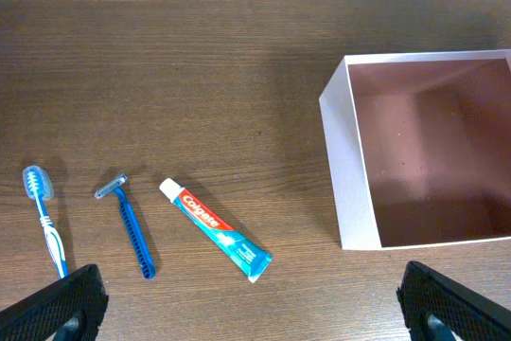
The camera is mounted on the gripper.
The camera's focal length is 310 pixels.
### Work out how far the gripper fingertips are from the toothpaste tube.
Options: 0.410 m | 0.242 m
0.242 m

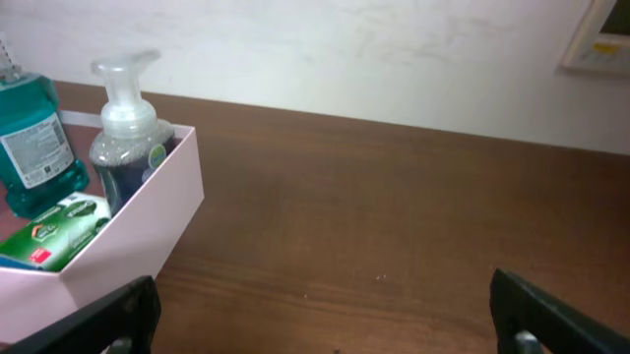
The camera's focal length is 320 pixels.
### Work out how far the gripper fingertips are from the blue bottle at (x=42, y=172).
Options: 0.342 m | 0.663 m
0.342 m

